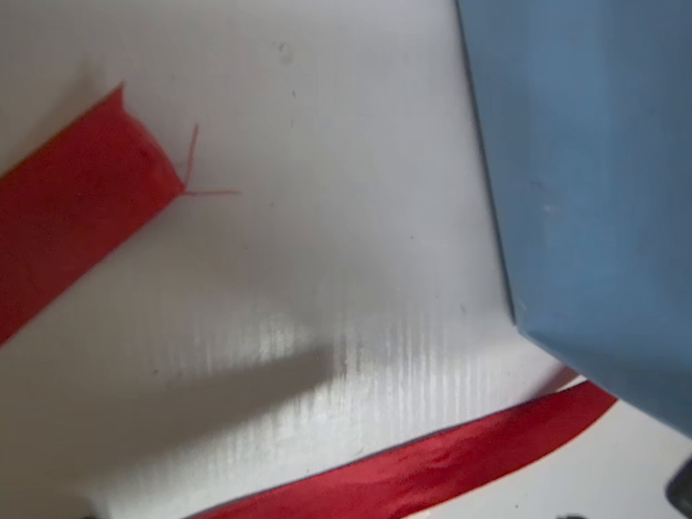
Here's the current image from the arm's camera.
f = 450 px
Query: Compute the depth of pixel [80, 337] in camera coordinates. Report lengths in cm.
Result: Roughly 8.4 cm from the viewpoint.
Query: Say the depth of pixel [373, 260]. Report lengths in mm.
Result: I'd estimate 116 mm.
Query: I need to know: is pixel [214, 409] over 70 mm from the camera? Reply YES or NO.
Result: YES.
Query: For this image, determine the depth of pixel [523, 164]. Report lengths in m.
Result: 0.114 m from the camera.
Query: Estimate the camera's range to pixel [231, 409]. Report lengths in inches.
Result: 4.0 in.
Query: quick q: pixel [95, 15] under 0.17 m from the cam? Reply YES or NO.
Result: YES.
